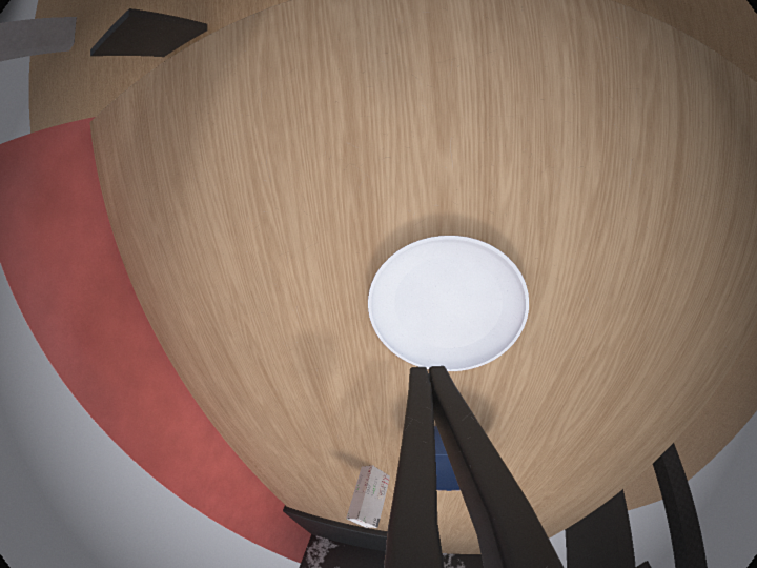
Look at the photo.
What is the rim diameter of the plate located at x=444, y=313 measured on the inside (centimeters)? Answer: 13.9
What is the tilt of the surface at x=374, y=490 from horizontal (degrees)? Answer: 90
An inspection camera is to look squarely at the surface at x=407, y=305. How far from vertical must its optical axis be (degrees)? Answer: 0
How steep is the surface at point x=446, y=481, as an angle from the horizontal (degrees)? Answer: 84
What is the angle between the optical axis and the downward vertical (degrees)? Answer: 32
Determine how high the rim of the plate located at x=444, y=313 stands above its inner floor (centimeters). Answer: 1.1
